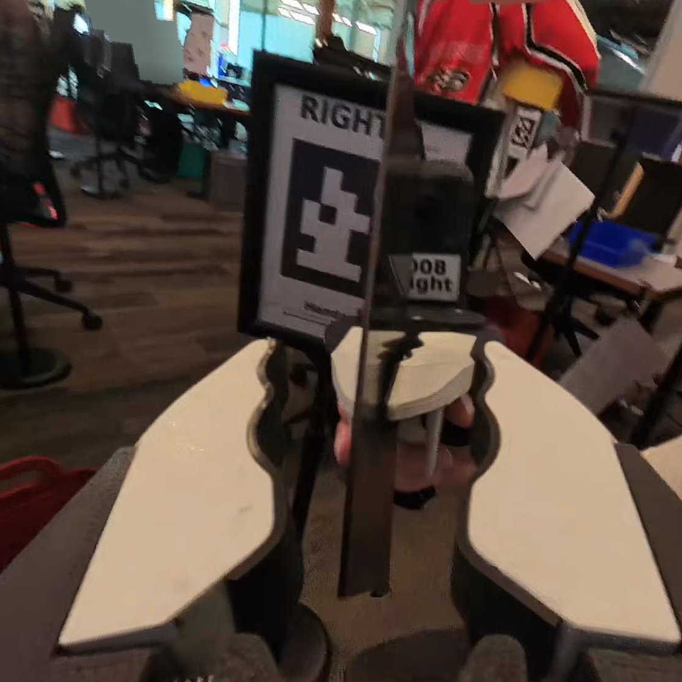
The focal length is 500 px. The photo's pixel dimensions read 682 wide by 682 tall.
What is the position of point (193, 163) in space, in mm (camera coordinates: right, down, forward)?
(-1261, -1525, 4636)

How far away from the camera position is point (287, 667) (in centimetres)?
92.9

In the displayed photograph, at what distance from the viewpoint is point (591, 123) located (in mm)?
1285

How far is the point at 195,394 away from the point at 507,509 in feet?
0.217

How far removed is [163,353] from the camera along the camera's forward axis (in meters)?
1.984

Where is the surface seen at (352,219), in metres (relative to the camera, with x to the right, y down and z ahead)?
(0.015, -0.128, 0.548)

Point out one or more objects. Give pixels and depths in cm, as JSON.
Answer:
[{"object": "thin black strip", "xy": [365, 510], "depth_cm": 16.0}]

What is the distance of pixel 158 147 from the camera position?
14.259 ft

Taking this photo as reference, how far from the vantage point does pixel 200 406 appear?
0.102 meters

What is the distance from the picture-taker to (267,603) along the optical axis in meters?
0.069

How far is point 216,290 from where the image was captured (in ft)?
8.553

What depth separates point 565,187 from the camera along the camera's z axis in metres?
1.692

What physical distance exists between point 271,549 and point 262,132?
529 mm
